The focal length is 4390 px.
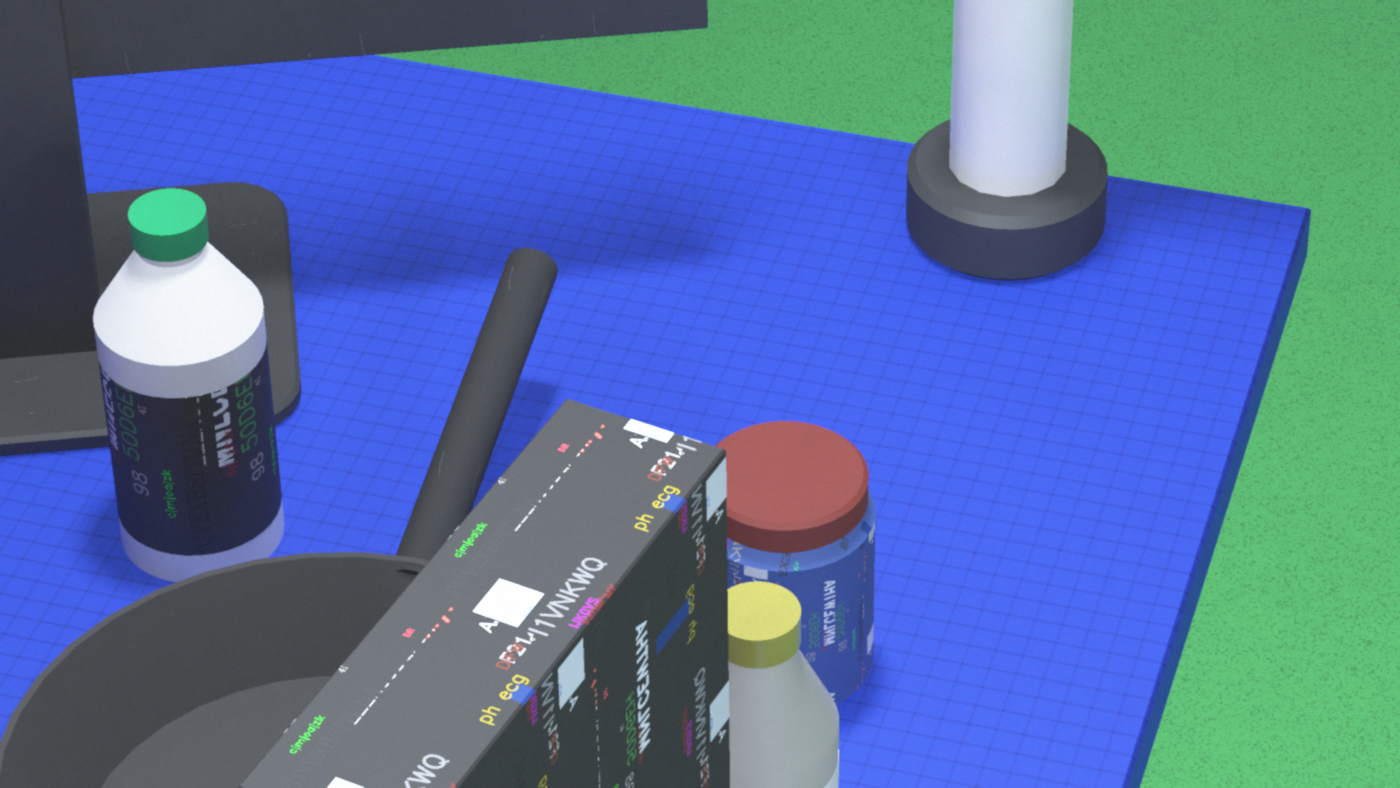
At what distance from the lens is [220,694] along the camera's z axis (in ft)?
5.608

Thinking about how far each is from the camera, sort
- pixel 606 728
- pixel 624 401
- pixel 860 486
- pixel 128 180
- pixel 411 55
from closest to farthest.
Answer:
pixel 606 728, pixel 860 486, pixel 624 401, pixel 128 180, pixel 411 55

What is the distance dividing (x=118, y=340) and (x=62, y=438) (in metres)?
0.137

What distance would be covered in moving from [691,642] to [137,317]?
1.300 ft

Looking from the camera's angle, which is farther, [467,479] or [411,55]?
[411,55]

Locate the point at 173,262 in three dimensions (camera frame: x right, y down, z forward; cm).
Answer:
(-20.3, -5.1, 169.0)

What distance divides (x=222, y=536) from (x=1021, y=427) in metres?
0.338

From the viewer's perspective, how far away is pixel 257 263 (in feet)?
6.280

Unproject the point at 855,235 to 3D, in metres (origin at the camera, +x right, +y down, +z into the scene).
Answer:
(0.069, -0.070, 1.941)

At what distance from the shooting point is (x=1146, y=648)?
1730 mm

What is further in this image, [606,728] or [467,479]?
[467,479]

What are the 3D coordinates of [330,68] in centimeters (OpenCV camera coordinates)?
(-17.2, -15.2, 204.5)

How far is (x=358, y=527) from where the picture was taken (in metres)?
1.793

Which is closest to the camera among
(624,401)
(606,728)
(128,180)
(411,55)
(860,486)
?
(606,728)

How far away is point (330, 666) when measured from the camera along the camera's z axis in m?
1.718

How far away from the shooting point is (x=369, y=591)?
5.618 ft

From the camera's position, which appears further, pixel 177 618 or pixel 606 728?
pixel 177 618

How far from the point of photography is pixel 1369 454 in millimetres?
2817

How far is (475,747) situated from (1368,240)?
5.975 ft

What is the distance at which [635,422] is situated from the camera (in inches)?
53.95

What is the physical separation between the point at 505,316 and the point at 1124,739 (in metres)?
0.309

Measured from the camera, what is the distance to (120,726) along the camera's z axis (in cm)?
168.4

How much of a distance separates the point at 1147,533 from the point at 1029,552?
50 millimetres
